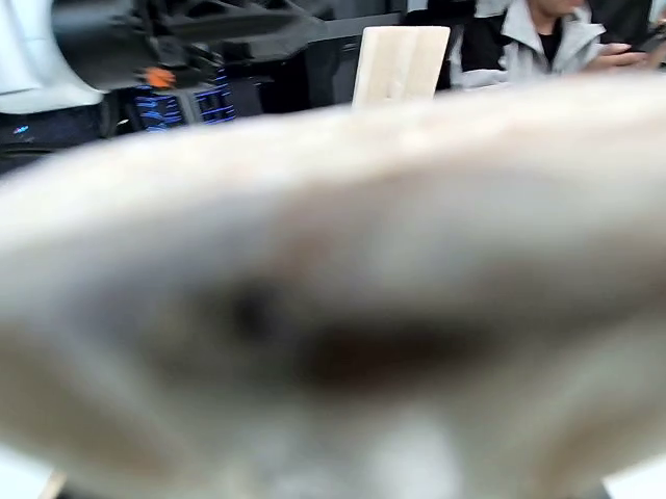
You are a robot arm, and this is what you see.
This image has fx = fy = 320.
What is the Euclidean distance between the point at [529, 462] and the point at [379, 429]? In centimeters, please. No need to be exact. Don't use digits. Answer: Four centimetres
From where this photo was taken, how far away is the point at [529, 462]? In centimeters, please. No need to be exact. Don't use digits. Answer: Seven centimetres
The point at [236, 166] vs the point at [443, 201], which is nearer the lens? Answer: The point at [443, 201]
